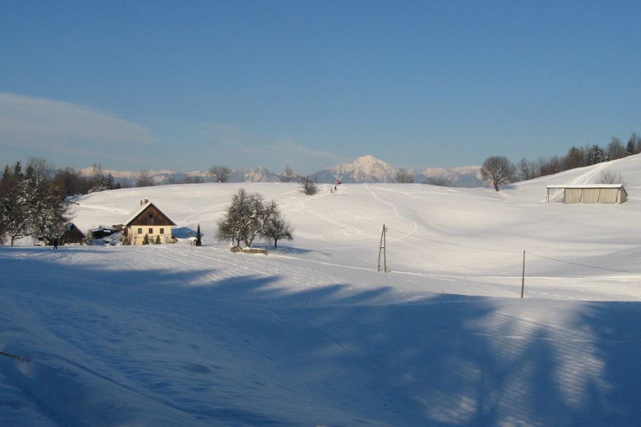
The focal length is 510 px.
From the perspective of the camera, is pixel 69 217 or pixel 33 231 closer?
pixel 33 231

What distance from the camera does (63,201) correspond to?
184 feet

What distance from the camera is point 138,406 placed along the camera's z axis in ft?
23.3

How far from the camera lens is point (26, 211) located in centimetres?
4881

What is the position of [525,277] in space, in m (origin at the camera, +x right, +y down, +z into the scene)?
(16.99, 5.35, 42.75)

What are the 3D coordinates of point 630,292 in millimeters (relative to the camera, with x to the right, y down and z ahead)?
(20596, 5254, 34188)

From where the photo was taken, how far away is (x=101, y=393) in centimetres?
743

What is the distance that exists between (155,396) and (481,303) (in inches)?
637

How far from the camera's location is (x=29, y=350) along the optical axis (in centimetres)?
923

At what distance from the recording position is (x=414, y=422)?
1039 centimetres

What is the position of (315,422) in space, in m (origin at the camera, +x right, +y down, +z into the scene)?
(-0.08, 3.31, 8.13)

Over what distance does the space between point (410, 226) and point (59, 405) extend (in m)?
67.0

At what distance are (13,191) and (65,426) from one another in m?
53.1

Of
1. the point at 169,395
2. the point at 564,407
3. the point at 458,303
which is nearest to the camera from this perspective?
the point at 169,395

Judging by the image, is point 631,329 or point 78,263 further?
point 78,263

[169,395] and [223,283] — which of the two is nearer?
[169,395]

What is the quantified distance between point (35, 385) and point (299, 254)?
42.5 metres

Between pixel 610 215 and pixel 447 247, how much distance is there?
31.6 m

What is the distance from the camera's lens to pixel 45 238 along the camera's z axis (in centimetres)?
5022

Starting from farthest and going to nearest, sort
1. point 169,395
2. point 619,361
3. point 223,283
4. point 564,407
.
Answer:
point 223,283 > point 619,361 > point 564,407 > point 169,395

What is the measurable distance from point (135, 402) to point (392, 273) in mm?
35246

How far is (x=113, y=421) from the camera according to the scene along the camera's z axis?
6.52 meters

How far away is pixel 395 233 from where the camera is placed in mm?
67875
